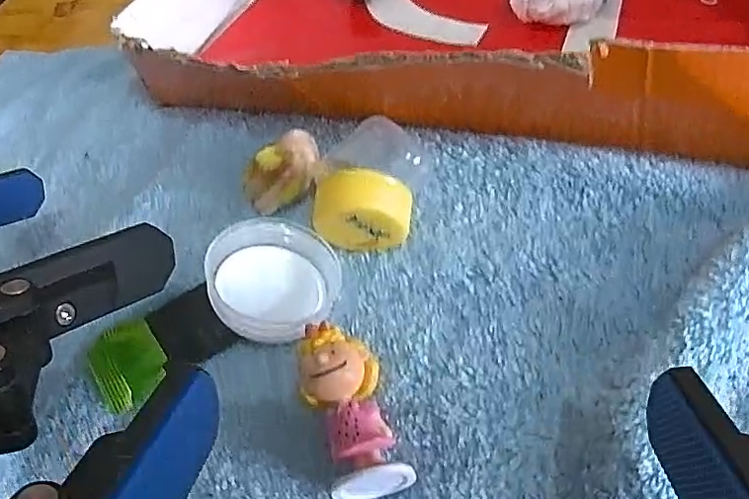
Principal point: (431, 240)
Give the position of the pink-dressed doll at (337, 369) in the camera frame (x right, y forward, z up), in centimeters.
-2.3, 15.0, -4.1
